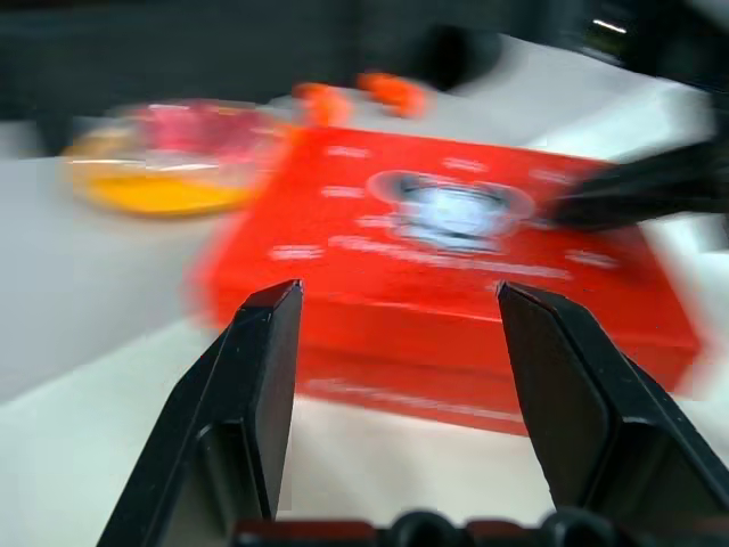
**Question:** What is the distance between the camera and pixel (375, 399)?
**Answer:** Maybe 203 millimetres.

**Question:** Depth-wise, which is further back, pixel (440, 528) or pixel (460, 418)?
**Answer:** That's pixel (460, 418).

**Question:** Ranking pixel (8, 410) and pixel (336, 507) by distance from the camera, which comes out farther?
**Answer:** Pixel (8, 410), it's more distant.

